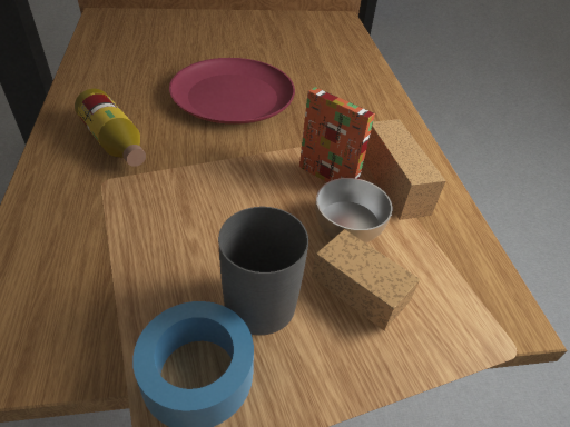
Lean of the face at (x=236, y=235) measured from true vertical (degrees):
1°
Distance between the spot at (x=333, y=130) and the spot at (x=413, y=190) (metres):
0.139 meters
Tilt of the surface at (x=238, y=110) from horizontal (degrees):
0°
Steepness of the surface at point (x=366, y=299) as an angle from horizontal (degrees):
90°
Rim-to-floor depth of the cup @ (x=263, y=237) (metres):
0.115 meters
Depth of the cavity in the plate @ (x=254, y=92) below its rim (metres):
0.020 meters
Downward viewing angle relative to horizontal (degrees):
45°
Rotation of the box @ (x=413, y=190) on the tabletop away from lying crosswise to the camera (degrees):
75°
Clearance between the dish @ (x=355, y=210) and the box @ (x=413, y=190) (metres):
0.025 meters
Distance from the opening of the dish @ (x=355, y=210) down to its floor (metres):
0.037 meters
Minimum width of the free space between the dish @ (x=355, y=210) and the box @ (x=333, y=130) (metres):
0.013 meters
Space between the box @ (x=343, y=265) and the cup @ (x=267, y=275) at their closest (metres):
0.032 meters
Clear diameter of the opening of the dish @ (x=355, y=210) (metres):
0.099 meters
